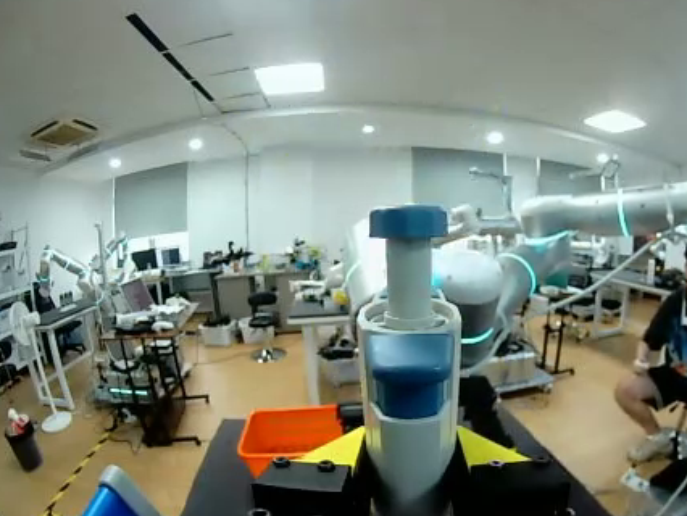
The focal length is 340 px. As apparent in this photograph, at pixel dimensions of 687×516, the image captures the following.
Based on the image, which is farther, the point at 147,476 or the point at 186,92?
the point at 186,92

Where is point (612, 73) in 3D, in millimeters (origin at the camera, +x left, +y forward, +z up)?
(-2232, 2025, 1792)

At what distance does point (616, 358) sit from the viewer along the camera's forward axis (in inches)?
93.83

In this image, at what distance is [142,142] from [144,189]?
1782 millimetres

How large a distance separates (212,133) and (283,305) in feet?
7.867

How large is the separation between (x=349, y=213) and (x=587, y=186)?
15.806ft

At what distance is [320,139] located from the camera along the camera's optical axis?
4860 millimetres

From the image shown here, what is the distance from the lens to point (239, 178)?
5.354 metres

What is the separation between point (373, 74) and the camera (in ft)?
9.685

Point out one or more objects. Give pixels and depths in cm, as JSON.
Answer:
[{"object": "orange bin", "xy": [294, 429], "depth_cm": 61.9}]

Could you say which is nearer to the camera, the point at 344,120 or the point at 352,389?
the point at 352,389

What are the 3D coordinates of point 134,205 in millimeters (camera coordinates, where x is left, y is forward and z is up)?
(3783, 5290, 1037)

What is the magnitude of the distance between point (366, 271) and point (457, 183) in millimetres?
5579

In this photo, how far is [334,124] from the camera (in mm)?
4197

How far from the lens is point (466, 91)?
10.432ft

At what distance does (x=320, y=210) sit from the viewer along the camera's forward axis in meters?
5.353

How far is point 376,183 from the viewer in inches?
212.08

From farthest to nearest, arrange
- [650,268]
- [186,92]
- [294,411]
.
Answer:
[186,92] → [650,268] → [294,411]
